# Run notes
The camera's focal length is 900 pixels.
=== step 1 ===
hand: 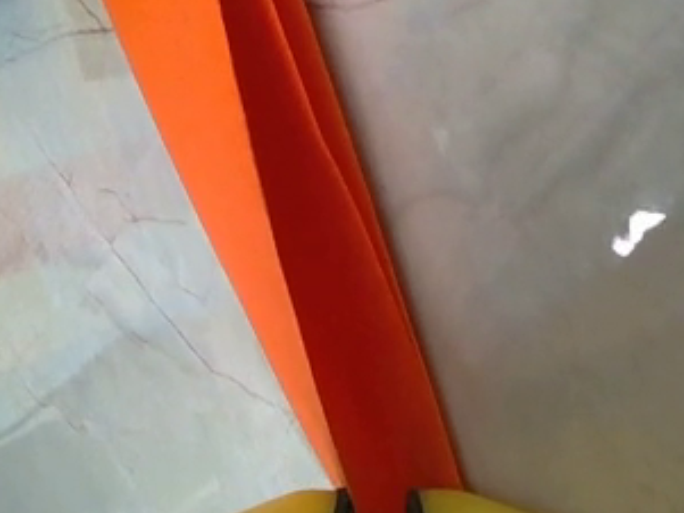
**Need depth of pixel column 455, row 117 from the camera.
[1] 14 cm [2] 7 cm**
2

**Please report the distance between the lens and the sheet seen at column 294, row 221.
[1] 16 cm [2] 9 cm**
2

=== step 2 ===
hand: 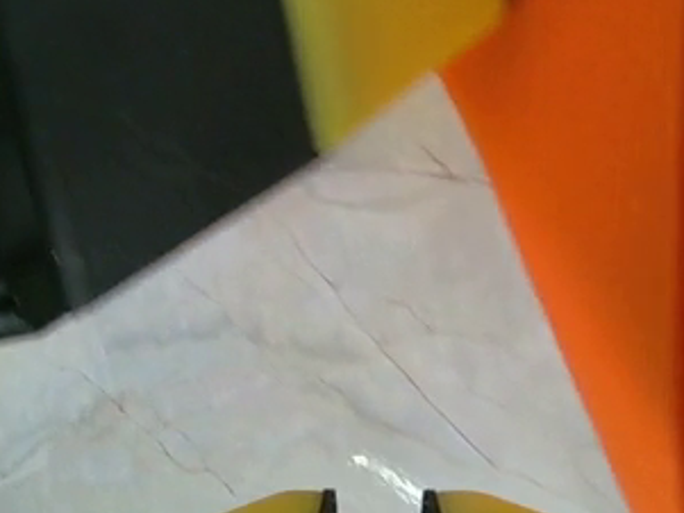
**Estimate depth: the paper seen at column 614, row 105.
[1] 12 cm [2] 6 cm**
1

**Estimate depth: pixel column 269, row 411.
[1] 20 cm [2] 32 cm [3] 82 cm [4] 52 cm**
1

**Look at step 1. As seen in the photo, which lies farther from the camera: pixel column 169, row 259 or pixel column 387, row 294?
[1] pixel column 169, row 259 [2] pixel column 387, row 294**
1

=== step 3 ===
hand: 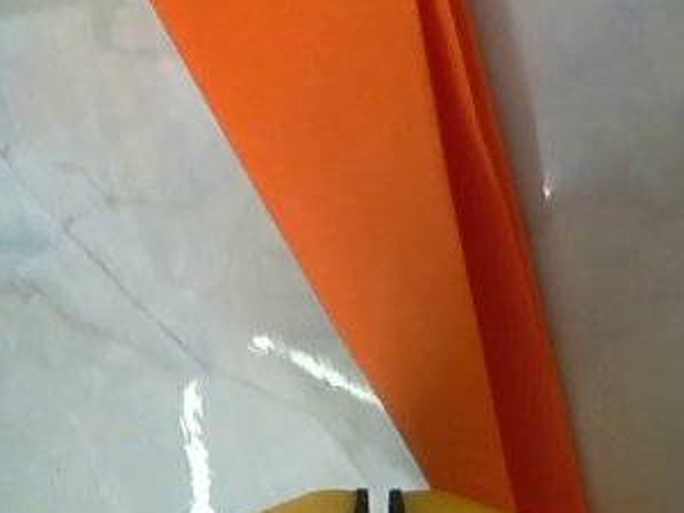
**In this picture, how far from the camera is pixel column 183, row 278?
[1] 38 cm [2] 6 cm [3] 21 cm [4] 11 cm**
4

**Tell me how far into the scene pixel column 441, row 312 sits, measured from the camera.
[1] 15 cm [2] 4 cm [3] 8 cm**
3

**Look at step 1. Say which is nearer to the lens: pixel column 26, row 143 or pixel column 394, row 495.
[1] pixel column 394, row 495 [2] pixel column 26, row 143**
1

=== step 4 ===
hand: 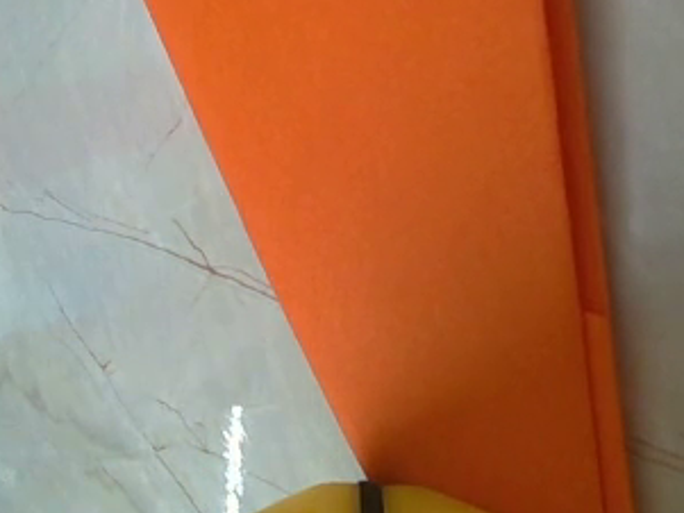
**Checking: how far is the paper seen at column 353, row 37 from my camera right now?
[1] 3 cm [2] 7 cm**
2

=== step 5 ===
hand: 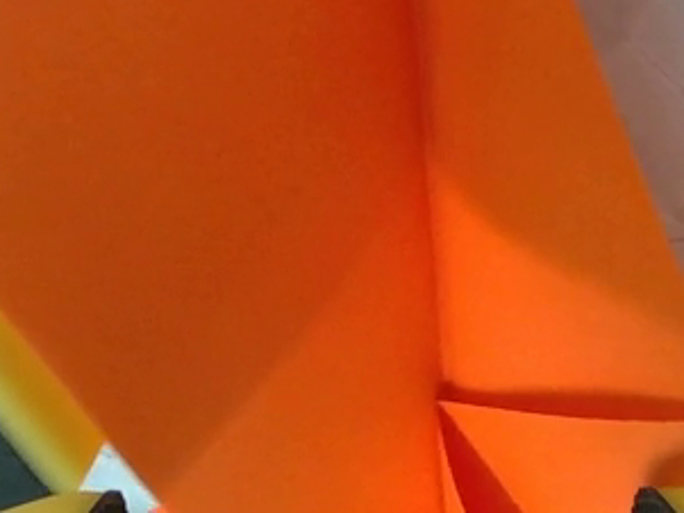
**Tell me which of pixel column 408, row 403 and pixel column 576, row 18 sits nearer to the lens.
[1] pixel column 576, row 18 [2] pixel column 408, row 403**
1

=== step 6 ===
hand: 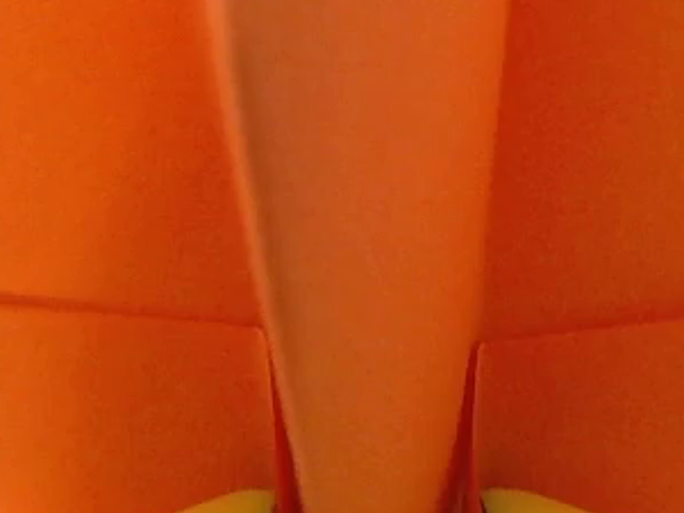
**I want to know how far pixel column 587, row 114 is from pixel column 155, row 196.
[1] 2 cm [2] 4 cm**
2

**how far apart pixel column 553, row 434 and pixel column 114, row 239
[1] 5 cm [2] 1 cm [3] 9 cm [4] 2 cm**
1

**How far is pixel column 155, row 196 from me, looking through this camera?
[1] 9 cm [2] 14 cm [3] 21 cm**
1

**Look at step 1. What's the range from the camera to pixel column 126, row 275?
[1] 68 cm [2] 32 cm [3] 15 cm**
3

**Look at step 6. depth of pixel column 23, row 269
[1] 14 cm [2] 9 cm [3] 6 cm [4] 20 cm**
2

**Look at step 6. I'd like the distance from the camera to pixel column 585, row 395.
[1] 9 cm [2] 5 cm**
1

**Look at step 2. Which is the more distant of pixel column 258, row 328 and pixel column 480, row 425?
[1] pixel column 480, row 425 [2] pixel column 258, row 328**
2

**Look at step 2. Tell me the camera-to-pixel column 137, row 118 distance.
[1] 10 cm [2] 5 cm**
1

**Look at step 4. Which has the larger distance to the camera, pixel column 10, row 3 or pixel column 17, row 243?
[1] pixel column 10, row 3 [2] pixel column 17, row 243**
2

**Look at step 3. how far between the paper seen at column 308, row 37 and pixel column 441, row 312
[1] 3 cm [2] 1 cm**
1

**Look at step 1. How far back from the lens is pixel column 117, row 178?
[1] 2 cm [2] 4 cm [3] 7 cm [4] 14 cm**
4

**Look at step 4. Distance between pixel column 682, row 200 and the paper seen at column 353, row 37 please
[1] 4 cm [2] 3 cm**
2

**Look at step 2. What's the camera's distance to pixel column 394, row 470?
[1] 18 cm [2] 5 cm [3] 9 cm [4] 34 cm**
1

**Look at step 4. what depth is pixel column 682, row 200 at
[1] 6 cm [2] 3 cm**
1

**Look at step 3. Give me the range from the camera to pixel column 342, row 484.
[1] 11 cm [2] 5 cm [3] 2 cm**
1

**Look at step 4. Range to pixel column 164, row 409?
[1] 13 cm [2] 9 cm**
1

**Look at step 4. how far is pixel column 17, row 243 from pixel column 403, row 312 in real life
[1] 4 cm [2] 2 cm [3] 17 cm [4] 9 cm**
4

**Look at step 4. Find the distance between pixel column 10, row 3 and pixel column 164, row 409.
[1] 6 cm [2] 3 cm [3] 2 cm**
1

